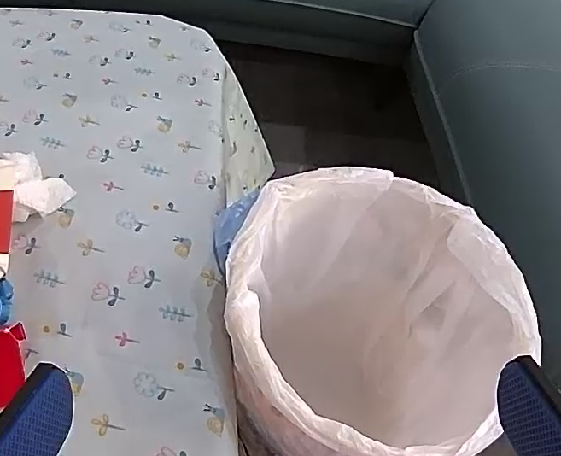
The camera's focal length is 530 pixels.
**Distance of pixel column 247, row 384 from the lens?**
It's about 35.0 cm away.

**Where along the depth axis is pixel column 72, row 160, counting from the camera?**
The camera is 42.8 cm from pixel column 72, row 160.

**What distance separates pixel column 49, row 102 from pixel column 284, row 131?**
I'd say 73.7 cm.

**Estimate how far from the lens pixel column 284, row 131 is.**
Approximately 115.4 cm.

